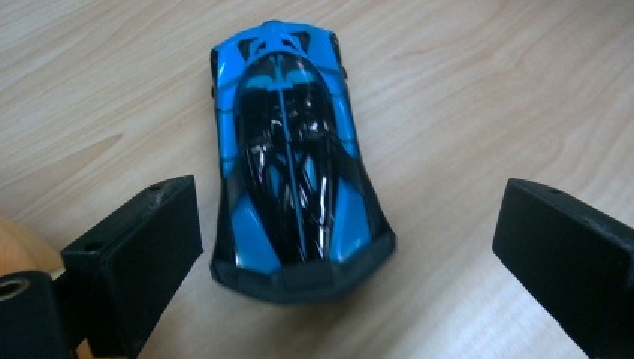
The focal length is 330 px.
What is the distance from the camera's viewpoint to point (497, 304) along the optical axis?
140 millimetres

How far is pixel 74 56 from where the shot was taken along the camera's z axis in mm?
198

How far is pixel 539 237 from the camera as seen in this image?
7.8cm

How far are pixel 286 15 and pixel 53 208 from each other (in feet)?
0.56

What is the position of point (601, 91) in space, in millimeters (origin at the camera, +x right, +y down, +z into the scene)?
(159, -49, 180)

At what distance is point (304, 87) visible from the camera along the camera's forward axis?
0.14m

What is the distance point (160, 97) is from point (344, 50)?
11.1 cm

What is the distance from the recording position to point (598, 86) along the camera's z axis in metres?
0.18

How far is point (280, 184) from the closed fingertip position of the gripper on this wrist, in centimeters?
2.9

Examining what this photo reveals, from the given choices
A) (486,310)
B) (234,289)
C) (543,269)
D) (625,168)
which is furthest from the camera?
(625,168)

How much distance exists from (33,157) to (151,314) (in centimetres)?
15.7

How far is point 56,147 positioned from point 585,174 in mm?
277

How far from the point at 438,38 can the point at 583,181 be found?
11.1cm

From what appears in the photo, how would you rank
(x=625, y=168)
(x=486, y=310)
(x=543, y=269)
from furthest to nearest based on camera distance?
(x=625, y=168) → (x=486, y=310) → (x=543, y=269)

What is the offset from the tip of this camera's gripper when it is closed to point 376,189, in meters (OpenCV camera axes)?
(0.020, -0.003, 0.048)

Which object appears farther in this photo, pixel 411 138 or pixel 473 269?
pixel 411 138

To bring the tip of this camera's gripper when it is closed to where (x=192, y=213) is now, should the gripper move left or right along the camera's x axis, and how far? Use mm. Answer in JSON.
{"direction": "left", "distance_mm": 45}

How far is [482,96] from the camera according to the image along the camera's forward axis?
0.18m

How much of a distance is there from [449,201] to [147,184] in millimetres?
152

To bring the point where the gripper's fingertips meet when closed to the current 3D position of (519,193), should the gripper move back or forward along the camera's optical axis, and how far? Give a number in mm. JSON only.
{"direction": "back", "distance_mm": 30}

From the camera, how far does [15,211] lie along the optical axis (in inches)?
6.35

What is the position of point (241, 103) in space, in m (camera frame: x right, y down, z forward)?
(-0.034, -0.034, 0.146)

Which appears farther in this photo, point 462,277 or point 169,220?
point 462,277

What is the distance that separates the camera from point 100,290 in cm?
6.0

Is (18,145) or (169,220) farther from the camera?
(18,145)

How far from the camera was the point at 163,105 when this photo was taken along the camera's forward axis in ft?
0.60

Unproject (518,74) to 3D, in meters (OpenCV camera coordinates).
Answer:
(0.116, -0.061, 0.185)
